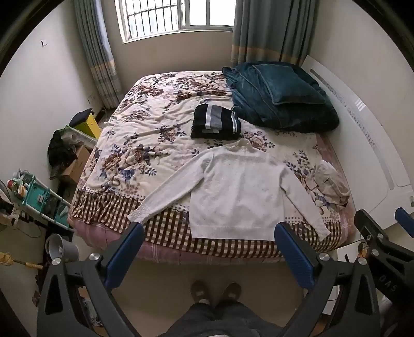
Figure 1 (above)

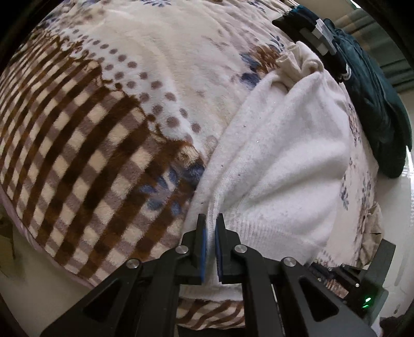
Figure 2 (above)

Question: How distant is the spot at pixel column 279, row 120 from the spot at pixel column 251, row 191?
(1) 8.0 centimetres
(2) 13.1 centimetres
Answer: (1)

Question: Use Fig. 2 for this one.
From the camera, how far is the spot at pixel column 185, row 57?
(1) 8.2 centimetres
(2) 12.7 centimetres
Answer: (2)

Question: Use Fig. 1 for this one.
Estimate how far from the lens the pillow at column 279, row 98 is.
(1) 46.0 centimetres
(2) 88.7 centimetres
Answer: (2)

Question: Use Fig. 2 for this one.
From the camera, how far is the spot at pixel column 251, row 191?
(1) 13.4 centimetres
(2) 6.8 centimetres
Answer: (1)

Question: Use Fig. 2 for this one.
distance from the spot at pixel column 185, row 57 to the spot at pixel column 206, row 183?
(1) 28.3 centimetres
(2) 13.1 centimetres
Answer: (2)

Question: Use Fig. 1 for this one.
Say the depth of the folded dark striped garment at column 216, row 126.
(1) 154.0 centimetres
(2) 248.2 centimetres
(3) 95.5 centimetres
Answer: (3)

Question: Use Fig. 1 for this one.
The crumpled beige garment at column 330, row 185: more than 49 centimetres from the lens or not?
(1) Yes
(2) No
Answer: (1)

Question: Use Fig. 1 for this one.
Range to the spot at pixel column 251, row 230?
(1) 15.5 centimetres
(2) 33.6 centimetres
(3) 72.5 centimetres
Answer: (3)

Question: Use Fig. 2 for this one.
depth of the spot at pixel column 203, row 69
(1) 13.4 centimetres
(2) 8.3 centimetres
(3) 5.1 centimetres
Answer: (1)

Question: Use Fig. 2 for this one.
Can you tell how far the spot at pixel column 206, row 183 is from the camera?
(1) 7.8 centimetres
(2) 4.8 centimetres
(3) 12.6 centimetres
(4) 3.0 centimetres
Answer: (3)

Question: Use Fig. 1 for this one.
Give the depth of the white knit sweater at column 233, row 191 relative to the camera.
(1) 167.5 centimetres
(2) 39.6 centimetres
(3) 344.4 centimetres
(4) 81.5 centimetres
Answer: (4)

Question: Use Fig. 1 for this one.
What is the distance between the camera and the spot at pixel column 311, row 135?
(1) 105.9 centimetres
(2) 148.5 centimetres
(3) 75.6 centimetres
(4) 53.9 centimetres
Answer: (1)

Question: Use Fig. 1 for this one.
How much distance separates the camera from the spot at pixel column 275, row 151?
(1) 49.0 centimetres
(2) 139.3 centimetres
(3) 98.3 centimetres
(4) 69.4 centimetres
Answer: (3)

